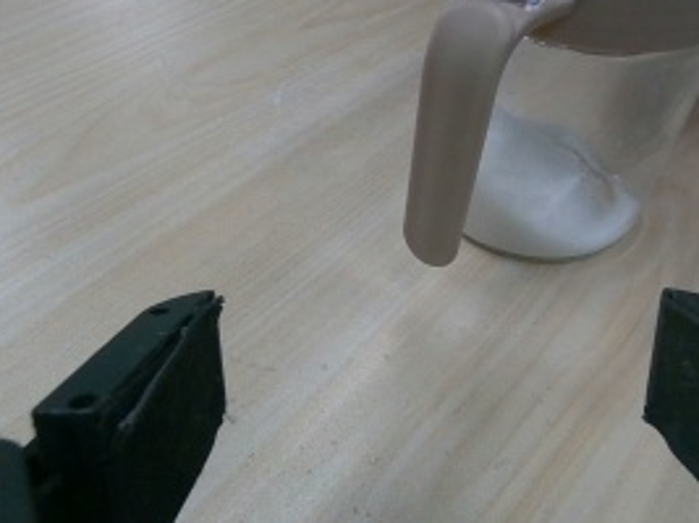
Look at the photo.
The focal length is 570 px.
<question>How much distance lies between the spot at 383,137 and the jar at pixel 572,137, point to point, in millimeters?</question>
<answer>94</answer>
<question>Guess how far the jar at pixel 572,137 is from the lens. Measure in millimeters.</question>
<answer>155</answer>
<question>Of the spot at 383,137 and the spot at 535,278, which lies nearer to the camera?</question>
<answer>spot at 535,278</answer>
